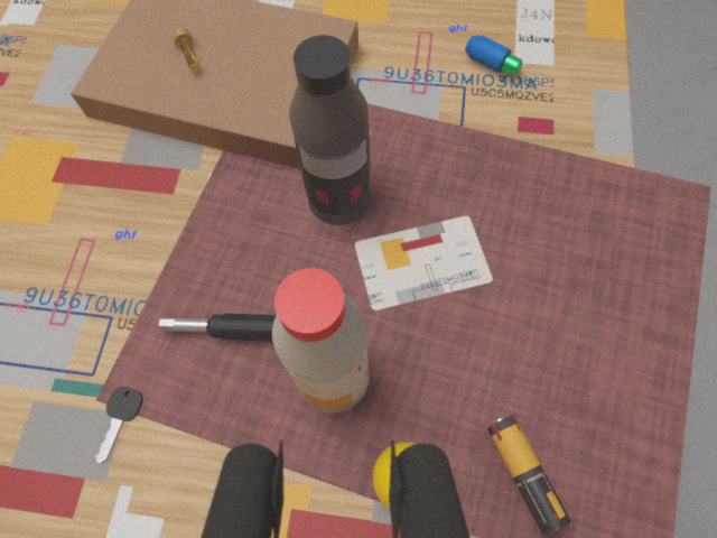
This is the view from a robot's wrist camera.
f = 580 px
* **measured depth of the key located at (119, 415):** 37 centimetres
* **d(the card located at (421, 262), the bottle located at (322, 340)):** 17 centimetres
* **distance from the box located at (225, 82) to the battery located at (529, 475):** 35 centimetres
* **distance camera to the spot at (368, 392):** 37 centimetres
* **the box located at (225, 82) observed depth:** 44 centimetres
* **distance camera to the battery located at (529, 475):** 33 centimetres
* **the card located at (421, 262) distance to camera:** 41 centimetres
